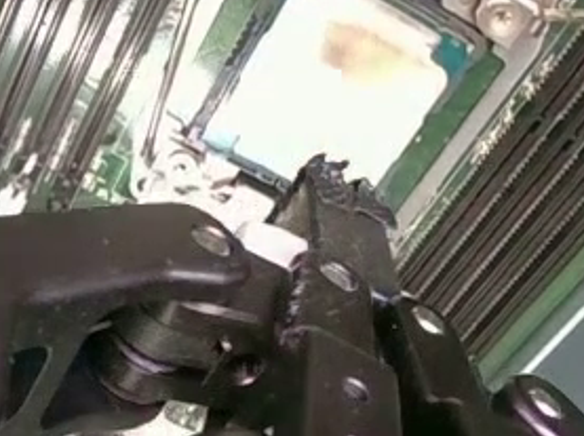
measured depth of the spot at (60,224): 3.9 inches
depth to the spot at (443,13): 7.7 inches
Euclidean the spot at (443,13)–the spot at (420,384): 4.4 inches
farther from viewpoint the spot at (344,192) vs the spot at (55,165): the spot at (55,165)
